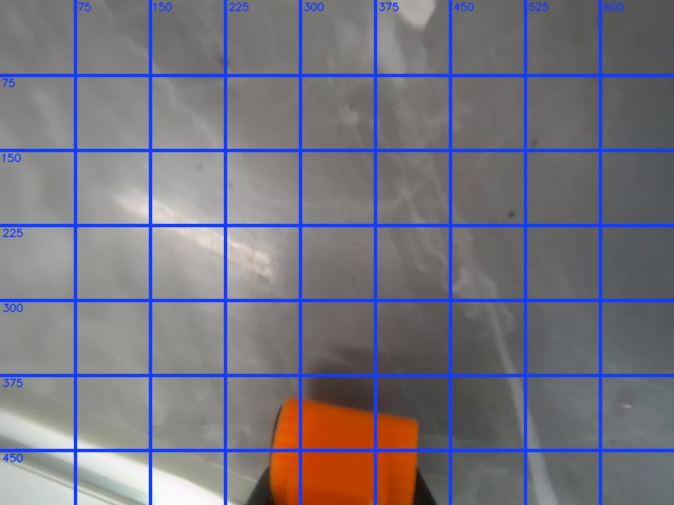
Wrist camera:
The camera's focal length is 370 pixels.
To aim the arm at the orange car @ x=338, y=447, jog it 0.0 in right and 0.9 in up.
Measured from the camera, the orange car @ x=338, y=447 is 3.0 in away.
